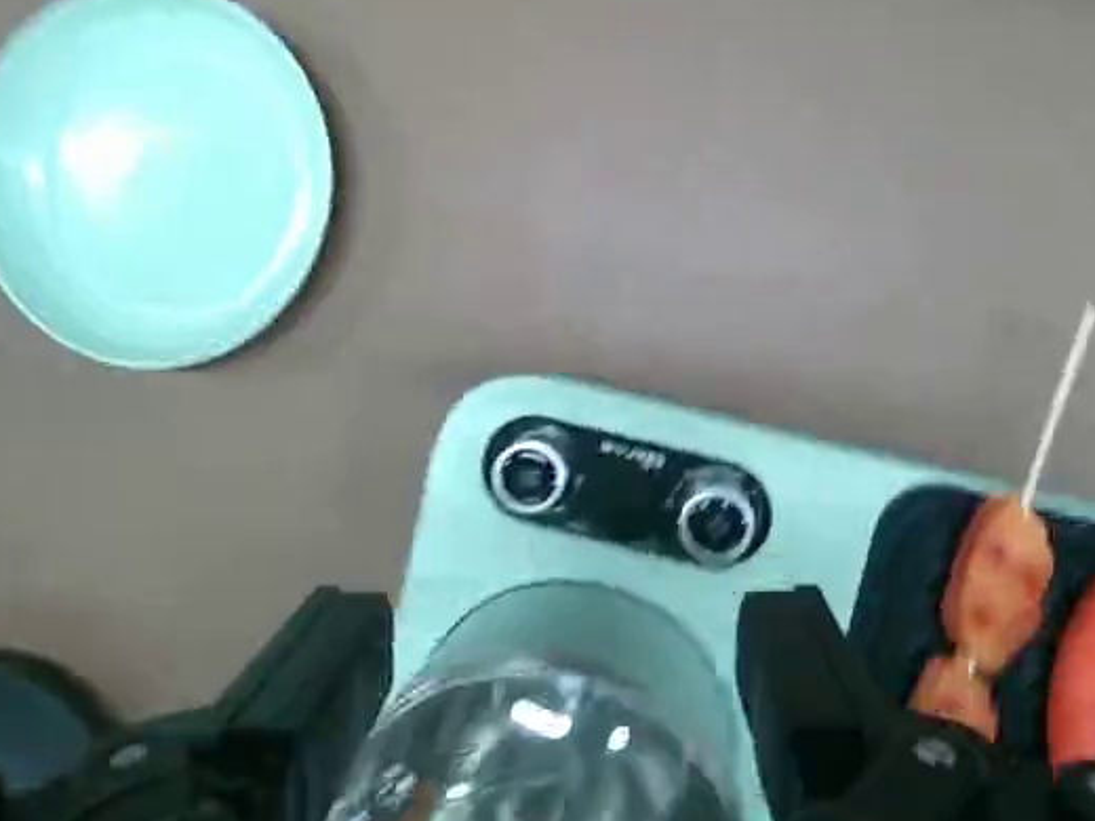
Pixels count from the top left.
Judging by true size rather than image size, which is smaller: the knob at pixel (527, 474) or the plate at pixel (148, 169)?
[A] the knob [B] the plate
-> A
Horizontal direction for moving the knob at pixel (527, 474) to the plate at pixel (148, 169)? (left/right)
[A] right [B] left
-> B
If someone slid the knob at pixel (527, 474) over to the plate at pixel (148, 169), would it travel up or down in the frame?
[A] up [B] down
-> A
